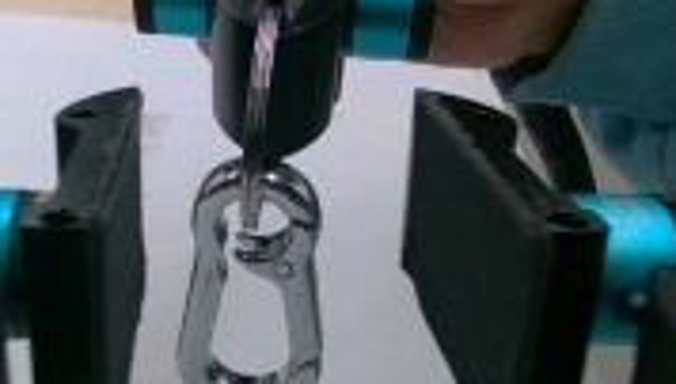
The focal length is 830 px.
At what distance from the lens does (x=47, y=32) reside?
1.732 ft

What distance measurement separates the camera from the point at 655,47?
0.27 metres

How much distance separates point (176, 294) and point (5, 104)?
0.18 metres

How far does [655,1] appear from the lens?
0.27 metres

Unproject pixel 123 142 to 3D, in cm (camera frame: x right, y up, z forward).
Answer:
(-2.4, 0.5, 9.0)

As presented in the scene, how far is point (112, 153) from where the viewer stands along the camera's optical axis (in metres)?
0.09

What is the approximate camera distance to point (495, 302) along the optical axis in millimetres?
85

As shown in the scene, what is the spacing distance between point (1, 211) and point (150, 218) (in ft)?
1.04

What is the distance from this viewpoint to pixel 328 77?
122 mm

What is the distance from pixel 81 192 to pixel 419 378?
273mm

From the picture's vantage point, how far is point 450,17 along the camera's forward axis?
0.25 metres

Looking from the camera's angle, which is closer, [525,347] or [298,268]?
[525,347]

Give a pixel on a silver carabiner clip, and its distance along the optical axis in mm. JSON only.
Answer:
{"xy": [252, 298], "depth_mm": 356}

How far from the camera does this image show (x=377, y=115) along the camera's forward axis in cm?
49.1

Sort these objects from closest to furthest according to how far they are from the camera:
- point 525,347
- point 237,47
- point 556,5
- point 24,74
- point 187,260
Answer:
point 525,347, point 237,47, point 556,5, point 187,260, point 24,74

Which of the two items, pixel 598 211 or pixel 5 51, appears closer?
pixel 598 211

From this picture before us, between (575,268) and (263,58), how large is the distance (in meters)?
0.05

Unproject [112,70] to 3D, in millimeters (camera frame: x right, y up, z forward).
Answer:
(-141, 75, 497)
